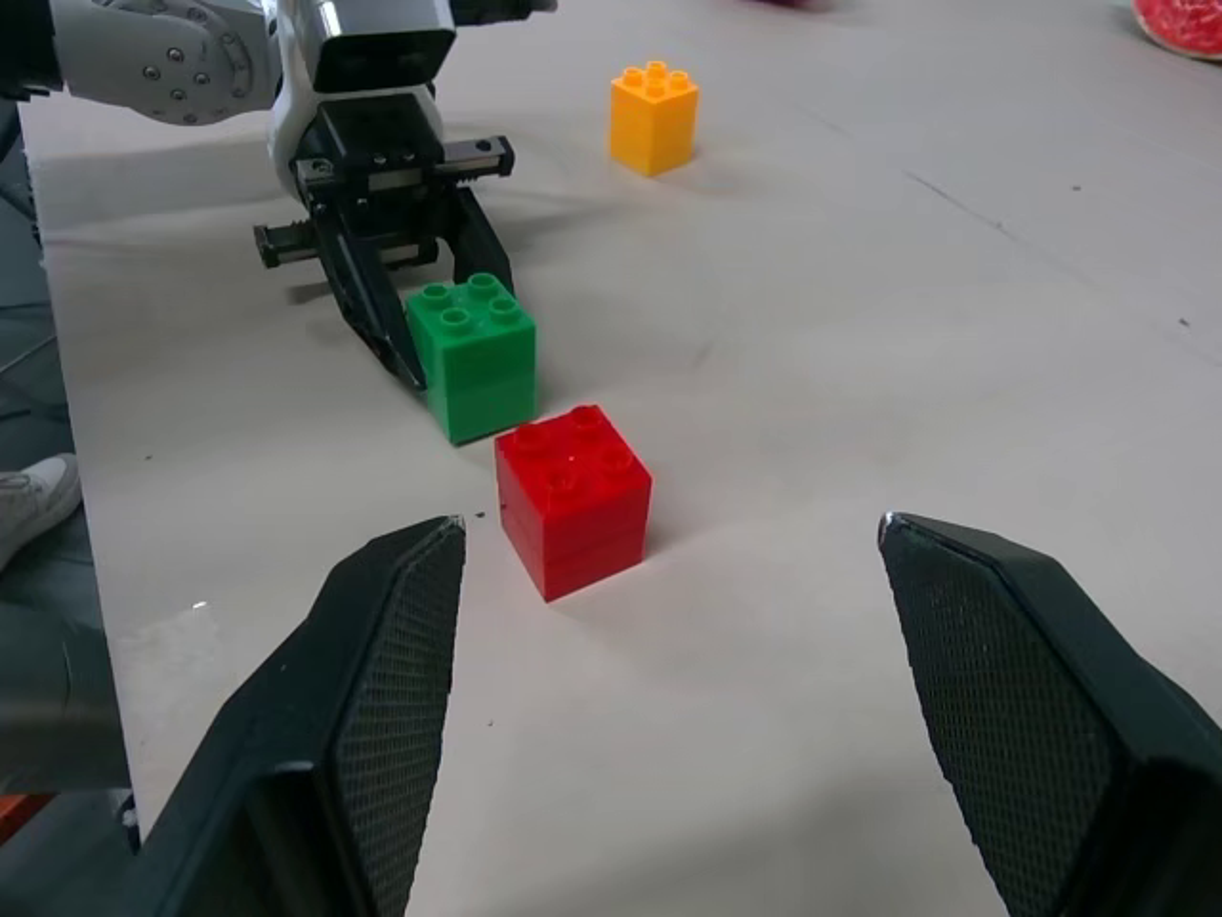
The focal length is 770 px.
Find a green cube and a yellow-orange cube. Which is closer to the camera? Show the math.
Green cube: pixel (472, 333), depth ≈ 22.9 cm
Yellow-orange cube: pixel (655, 100), depth ≈ 35.0 cm
Comparison: 22.9 < 35.0
Closer: green cube
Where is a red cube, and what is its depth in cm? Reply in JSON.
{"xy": [575, 486], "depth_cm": 18.7}
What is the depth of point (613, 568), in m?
0.213
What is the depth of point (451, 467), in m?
0.242
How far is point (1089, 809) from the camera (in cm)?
6.2
